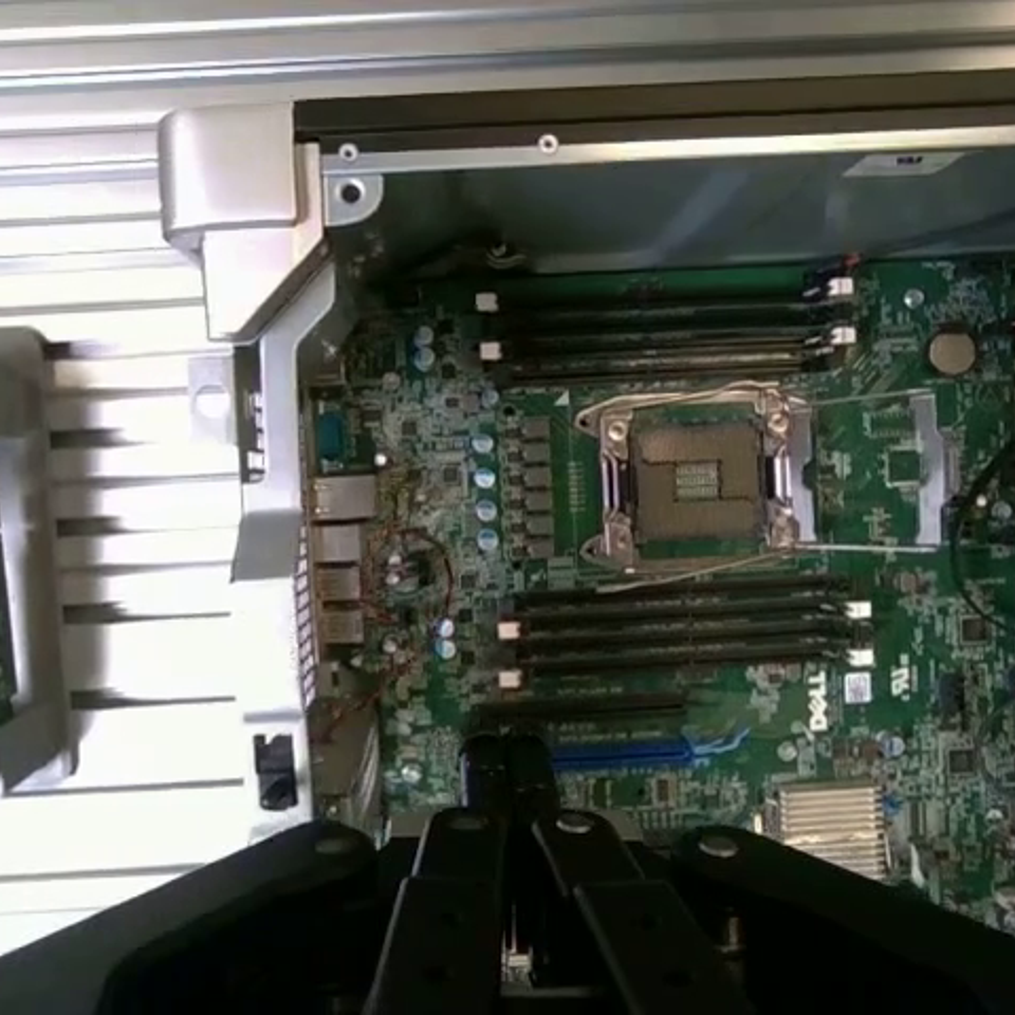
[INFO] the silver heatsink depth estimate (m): 0.357
